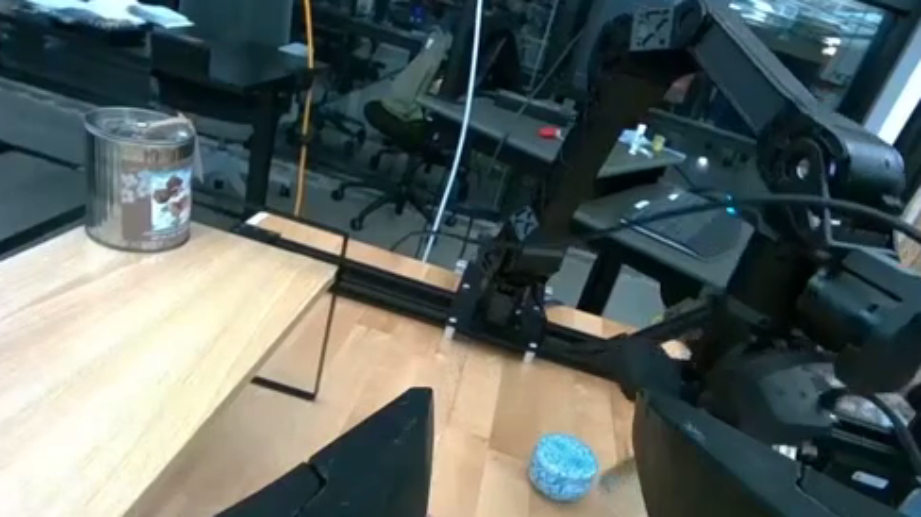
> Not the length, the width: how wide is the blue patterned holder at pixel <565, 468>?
5.8 centimeters
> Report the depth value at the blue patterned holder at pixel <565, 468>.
56.5 centimeters
